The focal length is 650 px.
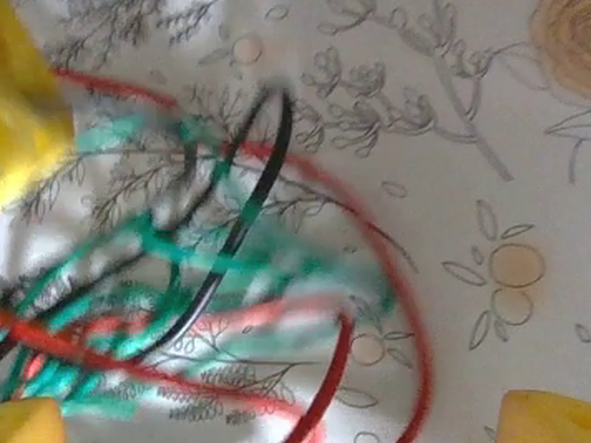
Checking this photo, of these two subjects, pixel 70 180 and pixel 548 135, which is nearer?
pixel 548 135

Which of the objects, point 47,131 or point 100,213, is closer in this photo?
point 47,131

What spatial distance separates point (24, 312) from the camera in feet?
0.61

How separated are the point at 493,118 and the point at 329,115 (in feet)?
0.14

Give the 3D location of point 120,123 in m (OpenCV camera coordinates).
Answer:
(-0.052, -0.029, 0.189)

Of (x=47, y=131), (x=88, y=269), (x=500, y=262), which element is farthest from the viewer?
(x=88, y=269)

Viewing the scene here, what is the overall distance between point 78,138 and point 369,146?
87 mm

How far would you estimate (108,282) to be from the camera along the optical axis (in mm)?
183

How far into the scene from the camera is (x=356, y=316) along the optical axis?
0.553 feet

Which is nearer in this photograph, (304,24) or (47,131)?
(47,131)

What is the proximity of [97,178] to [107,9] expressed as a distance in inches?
2.12

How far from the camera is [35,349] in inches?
6.99

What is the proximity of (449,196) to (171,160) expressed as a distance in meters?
0.08

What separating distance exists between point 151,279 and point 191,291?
0.041ft

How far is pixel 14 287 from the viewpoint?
7.41 inches

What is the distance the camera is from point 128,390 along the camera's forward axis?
0.18 meters

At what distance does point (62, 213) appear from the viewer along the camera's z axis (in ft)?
0.62

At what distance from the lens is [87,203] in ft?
0.61

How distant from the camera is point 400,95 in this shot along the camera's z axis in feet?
0.57

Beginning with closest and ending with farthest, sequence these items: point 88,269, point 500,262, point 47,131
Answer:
point 47,131 < point 500,262 < point 88,269

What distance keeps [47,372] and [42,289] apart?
0.95 inches

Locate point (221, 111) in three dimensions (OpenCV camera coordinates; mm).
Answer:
(-21, -31, 183)

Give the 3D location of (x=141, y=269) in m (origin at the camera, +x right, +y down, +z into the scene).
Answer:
(-0.043, 0.013, 0.181)
